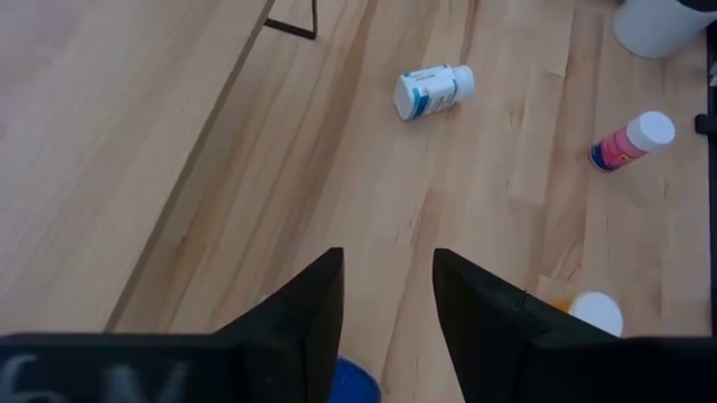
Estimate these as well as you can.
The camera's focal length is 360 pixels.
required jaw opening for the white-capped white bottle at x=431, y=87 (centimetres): 4.9
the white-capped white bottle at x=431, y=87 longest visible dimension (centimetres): 8.9
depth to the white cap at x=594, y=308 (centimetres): 31.5
